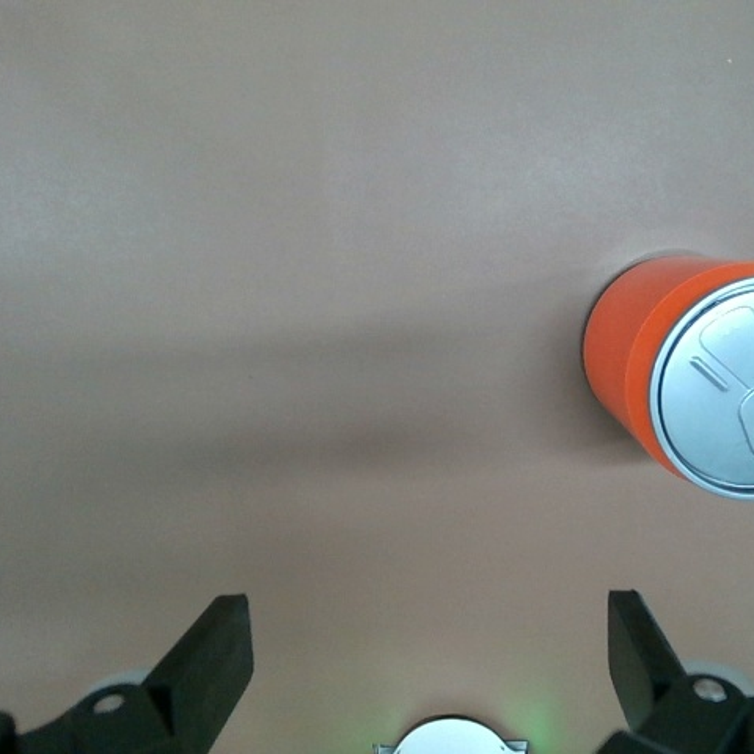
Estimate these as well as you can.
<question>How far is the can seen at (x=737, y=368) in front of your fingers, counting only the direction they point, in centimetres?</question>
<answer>26.5 cm from the fingertips.</answer>
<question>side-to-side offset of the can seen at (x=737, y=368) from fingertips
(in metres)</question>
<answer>It's 0.200 m right.</answer>
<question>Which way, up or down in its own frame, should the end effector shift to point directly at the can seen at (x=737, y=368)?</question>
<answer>It's up in the gripper's frame.</answer>
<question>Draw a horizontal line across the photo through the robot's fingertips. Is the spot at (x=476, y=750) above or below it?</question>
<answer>The spot at (x=476, y=750) appears below the robot's fingertips in the photo.</answer>
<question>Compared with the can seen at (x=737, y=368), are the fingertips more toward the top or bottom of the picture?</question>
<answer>The fingertips are closer to the bottom edge than the can seen at (x=737, y=368).</answer>
